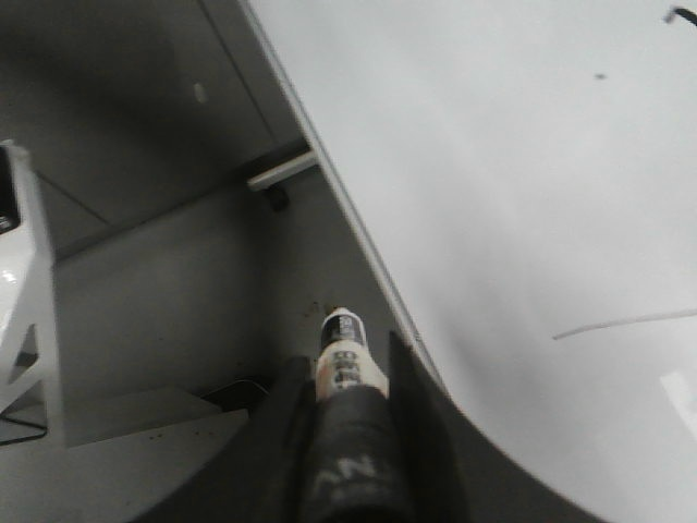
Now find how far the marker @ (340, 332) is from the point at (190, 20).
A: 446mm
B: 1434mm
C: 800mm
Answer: C
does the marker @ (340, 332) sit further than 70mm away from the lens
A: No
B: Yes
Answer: B
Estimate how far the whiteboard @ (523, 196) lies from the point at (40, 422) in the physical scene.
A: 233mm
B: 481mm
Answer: B
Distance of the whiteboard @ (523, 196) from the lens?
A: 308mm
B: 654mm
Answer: A
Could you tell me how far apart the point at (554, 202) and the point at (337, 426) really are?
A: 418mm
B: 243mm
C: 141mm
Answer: B
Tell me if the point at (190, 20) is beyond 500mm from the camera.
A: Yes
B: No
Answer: A
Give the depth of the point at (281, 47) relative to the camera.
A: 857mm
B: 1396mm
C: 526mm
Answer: C
